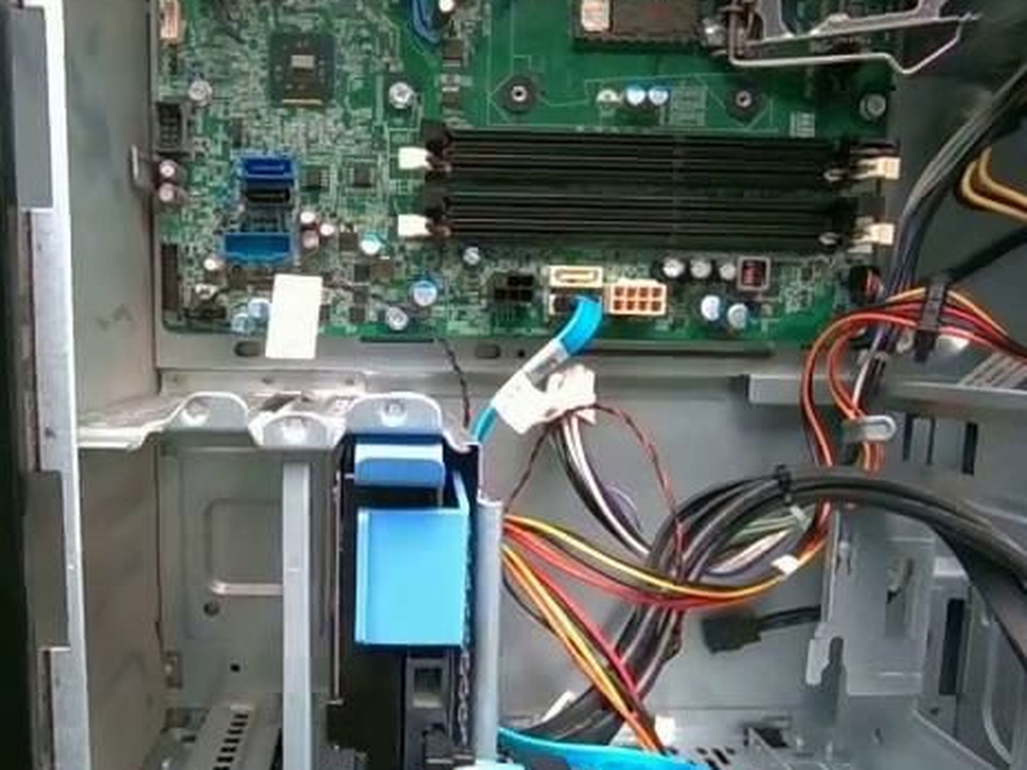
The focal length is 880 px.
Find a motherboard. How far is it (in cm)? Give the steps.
Pixel: (485, 122)
Edge pixels: (153, 128), (884, 128)
Size in the image = 884 − 153 = 731 px
Physical size ≈ 24.1 cm
Depth = focal length × physical size / size in the image = 880 × 24.1 / 731 = 29.0 cm
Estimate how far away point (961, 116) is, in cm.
29.7
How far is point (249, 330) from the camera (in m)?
0.292
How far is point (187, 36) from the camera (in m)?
0.281
